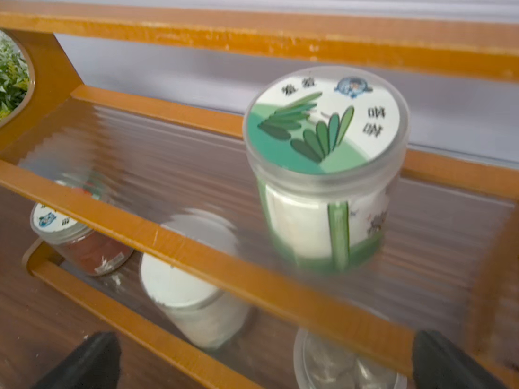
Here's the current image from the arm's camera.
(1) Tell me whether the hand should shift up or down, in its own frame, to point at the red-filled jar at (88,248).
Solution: Down.
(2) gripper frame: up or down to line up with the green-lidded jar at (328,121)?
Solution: Up.
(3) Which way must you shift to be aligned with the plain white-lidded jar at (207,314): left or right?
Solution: Left.
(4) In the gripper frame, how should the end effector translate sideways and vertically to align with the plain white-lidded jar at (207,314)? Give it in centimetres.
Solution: 4 cm to the left, 13 cm down.
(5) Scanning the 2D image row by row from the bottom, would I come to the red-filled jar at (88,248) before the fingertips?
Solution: No.
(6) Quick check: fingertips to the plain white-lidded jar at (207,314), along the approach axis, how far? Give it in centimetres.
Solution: 12 cm.
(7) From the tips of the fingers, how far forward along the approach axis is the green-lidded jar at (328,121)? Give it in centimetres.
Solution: 9 cm.
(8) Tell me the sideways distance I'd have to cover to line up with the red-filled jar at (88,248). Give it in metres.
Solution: 0.18 m to the left.
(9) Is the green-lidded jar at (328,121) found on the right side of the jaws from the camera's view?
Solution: Yes.
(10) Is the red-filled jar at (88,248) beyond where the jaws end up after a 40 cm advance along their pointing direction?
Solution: No.
